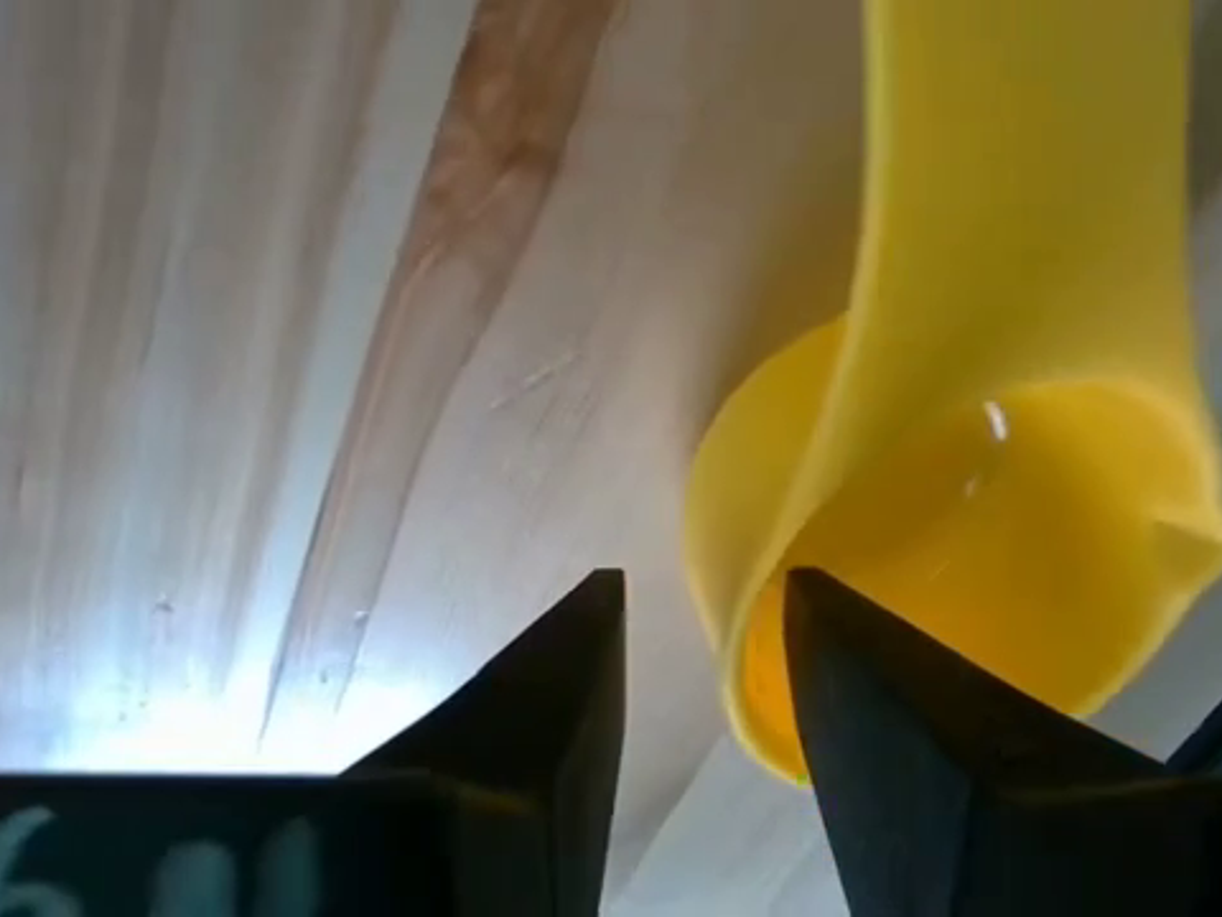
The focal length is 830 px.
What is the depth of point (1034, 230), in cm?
10.9
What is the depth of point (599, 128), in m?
0.104
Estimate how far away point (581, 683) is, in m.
0.072
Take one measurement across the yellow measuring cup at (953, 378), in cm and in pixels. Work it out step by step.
Real span ≈ 7.0 cm
Opposite edges: (724, 404), (1197, 352)
Span in the image = √((1197 - 724)² + (404 - 352)²) = 476 px
